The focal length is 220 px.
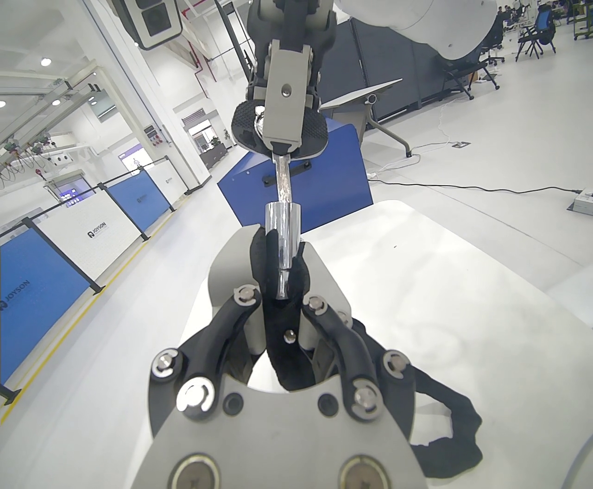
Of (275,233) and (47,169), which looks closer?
(275,233)

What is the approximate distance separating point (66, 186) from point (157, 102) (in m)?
2.62

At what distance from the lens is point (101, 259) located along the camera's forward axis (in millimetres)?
3099

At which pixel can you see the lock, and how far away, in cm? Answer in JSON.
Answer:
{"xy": [281, 227], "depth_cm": 12.1}

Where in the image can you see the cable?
(456,430)

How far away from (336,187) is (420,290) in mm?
379

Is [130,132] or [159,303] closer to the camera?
[159,303]

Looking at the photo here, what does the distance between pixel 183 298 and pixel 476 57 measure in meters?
5.23

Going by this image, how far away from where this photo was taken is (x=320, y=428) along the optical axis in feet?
0.18

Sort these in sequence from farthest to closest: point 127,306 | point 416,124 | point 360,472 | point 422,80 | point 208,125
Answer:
point 208,125 > point 422,80 > point 416,124 > point 127,306 > point 360,472

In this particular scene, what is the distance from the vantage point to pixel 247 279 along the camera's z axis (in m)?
0.10

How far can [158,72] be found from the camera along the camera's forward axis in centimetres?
550.2

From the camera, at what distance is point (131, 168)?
5340 mm

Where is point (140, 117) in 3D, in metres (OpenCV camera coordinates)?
(-3.224, -2.942, 4.774)

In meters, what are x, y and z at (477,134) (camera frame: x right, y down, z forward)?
(1.923, -1.129, 2.072)

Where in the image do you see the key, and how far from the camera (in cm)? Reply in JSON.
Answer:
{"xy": [283, 183], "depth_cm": 13.0}

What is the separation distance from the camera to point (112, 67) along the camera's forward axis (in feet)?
12.85

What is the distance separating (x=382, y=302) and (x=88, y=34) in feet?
20.61

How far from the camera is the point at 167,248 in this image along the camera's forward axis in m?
3.10

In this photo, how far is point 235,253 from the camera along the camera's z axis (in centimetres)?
10.5
